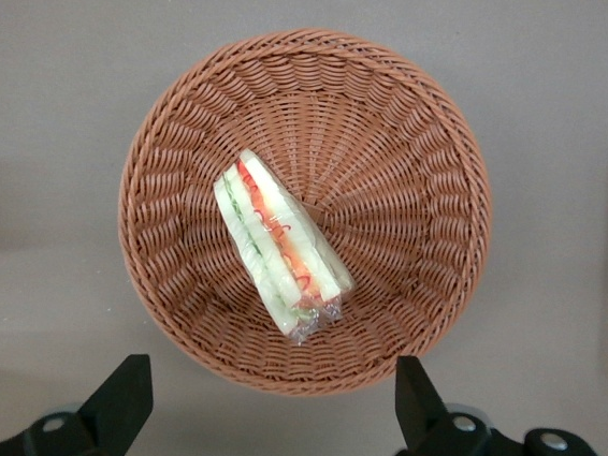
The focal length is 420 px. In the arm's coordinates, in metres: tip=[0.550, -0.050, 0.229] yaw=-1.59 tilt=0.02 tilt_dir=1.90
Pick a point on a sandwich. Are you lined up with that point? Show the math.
Sandwich: pixel (280, 247)
Where the gripper would land: (291, 282)
Gap right in the image ≈ -0.007 m
Gap up in the image ≈ 0.019 m
Image right, in the arm's axes = (cos(yaw), sin(yaw)) = (cos(-1.59), sin(-1.59)) = (-0.019, -1.000)
Image up, in the arm's axes = (-sin(yaw), cos(yaw)) = (1.000, -0.019)
Move = gap right × image right + gap up × image up = -0.007 × (-0.019, -1.000) + 0.019 × (1.000, -0.019) = (0.019, 0.007) m
New position = tip + move = (0.550, -0.050) + (0.019, 0.007) = (0.569, -0.043) m
Distance to move = √(0.019² + 0.007²) = 0.02025 m
Lined up (within 0.02 m)? 0.02025 ≥ 0.02, so no
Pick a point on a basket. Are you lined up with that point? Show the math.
Basket: pixel (413, 180)
Where the gripper would land: (291, 282)
Gap right in the image ≈ 0.101 m
Gap up in the image ≈ 0.058 m
Image right, in the arm's axes = (cos(yaw), sin(yaw)) = (cos(-1.59), sin(-1.59)) = (-0.019, -1.000)
Image up, in the arm's axes = (-sin(yaw), cos(yaw)) = (1.000, -0.019)
Move = gap right × image right + gap up × image up = 0.101 × (-0.019, -1.000) + 0.058 × (1.000, -0.019) = (0.056, -0.102) m
New position = tip + move = (0.550, -0.050) + (0.056, -0.102) = (0.606, -0.152) m
Distance to move = √(0.056² + (-0.102)²) = 0.116 m
Lined up (within 0.02 m)? 0.116 ≥ 0.02, so no
